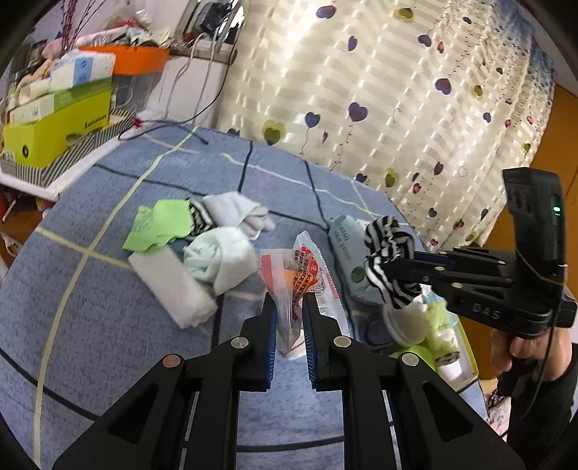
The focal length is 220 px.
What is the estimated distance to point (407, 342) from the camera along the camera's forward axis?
0.20m

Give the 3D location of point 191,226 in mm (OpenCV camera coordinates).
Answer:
(-106, -17, 231)

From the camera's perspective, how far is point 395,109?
54.1 cm

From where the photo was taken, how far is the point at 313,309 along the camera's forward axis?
0.335 feet

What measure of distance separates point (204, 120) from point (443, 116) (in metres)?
0.80

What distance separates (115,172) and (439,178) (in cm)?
110.6

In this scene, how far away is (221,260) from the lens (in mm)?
202

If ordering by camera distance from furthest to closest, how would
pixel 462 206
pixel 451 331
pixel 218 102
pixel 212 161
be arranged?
1. pixel 462 206
2. pixel 218 102
3. pixel 212 161
4. pixel 451 331

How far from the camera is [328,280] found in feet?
0.49

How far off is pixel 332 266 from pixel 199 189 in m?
0.24

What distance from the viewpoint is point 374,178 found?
75.8 cm

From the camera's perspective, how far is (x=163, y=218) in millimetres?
226

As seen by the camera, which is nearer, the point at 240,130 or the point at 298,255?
the point at 298,255

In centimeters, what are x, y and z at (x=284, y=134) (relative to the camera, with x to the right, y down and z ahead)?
(-0.7, -30.4, 57.6)

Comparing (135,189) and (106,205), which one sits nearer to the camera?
(106,205)

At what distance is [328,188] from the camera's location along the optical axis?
21.35 inches

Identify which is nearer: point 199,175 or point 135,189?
point 135,189

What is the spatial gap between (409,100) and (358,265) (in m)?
0.61

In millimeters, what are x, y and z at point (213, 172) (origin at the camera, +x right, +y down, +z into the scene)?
(-135, -126, 375)

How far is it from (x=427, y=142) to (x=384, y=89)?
0.818 feet

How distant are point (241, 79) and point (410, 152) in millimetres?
609

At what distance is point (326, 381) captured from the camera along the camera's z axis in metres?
0.07

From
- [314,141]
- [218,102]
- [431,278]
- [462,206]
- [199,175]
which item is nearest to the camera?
[431,278]
